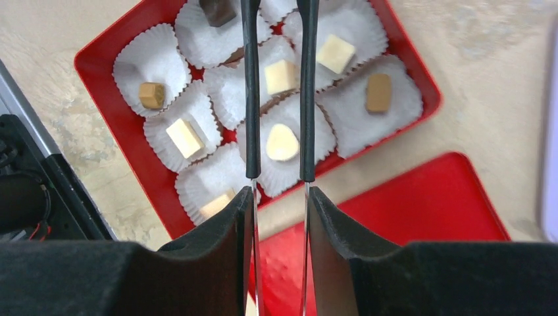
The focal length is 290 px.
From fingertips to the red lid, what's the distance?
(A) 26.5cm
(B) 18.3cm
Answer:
(B) 18.3cm
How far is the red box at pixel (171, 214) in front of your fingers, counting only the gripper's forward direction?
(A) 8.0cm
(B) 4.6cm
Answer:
(B) 4.6cm
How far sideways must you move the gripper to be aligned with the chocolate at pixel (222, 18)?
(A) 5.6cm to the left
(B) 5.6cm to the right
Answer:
(A) 5.6cm to the left
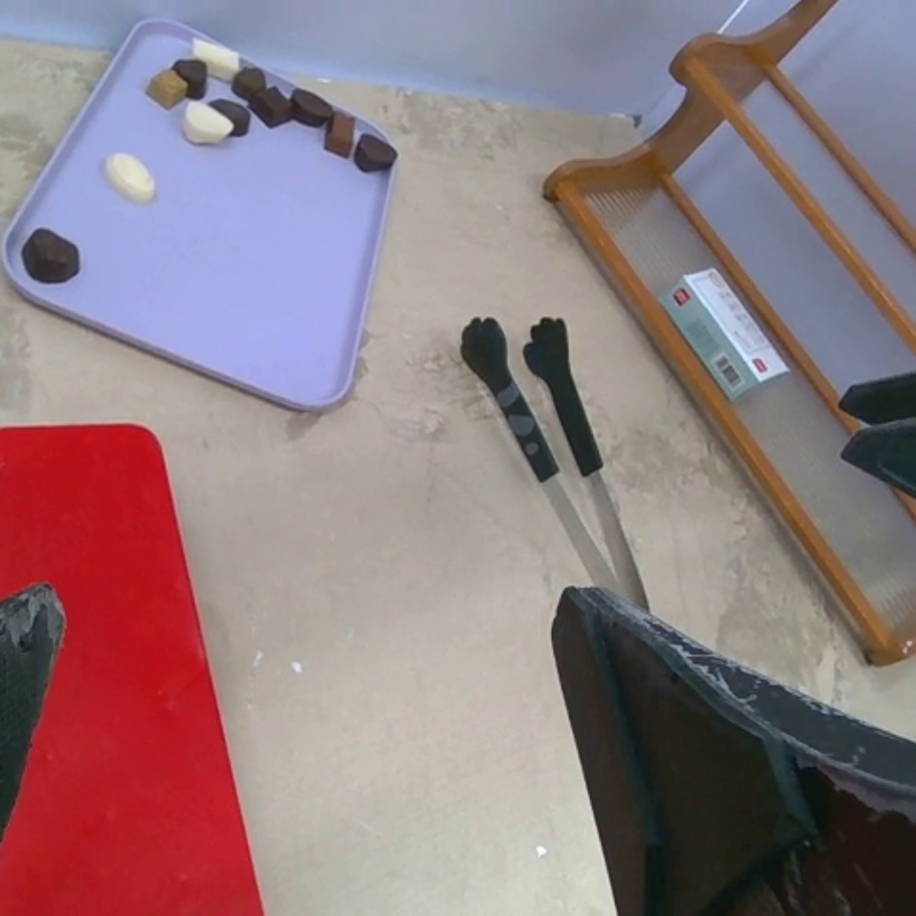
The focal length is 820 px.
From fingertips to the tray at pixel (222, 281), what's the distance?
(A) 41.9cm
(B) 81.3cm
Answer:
(A) 41.9cm
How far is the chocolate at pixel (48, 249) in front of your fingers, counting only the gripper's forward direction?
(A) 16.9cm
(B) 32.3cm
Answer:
(B) 32.3cm
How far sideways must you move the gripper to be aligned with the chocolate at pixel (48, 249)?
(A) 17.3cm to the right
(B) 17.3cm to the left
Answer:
(B) 17.3cm to the left
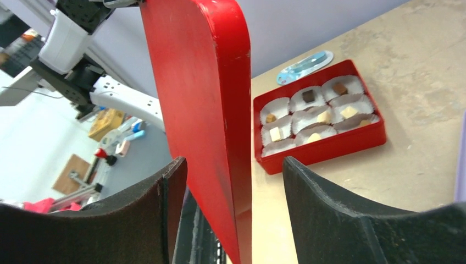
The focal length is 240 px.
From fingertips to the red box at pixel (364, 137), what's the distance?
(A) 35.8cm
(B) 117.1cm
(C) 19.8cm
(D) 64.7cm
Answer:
(A) 35.8cm
